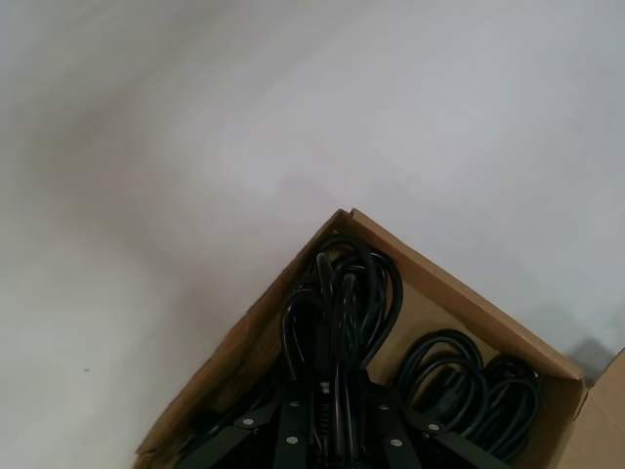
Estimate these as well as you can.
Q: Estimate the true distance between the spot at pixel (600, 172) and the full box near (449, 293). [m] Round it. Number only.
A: 0.19
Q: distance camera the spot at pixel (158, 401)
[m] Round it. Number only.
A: 0.25
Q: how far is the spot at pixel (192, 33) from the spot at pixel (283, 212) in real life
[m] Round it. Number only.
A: 0.16
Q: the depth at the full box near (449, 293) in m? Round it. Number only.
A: 0.25
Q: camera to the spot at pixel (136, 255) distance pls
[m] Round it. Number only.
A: 0.27
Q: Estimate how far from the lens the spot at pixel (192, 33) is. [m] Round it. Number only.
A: 0.30
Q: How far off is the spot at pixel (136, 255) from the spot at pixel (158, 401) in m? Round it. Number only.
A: 0.10
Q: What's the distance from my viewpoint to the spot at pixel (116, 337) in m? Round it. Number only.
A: 0.26
